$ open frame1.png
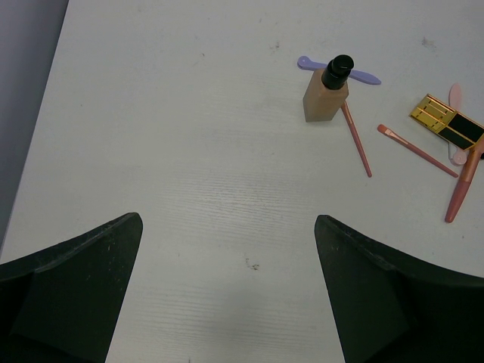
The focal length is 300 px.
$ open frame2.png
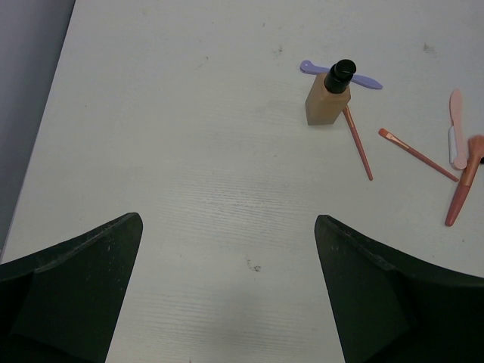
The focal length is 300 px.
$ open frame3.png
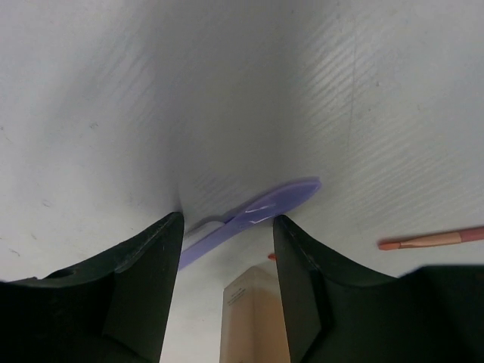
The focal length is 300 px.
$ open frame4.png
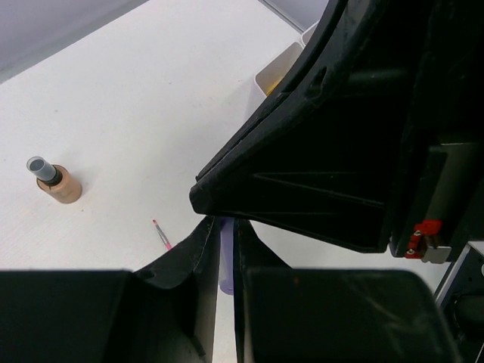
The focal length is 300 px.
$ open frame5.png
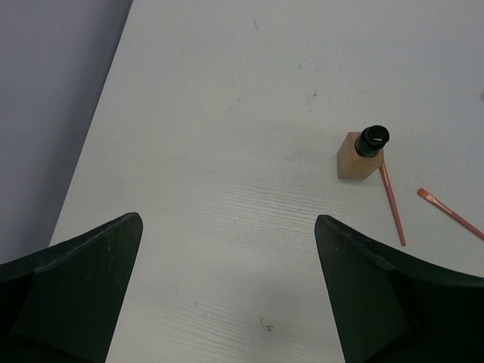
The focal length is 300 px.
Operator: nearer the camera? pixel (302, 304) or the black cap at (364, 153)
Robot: The black cap at (364, 153)
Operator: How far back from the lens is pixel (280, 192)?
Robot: Around 34.1 centimetres
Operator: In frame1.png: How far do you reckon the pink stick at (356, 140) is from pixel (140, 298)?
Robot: Around 29.9 centimetres
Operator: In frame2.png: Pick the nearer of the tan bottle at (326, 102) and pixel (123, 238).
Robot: Pixel (123, 238)
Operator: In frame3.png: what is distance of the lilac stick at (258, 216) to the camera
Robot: Around 14.7 centimetres
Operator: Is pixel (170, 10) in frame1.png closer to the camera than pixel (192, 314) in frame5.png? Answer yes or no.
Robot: No
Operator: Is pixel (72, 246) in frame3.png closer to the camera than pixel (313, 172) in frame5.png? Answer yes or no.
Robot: Yes
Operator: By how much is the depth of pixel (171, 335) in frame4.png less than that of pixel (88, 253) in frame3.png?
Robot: 10.5 centimetres
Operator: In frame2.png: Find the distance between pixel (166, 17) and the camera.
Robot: Around 39.0 centimetres
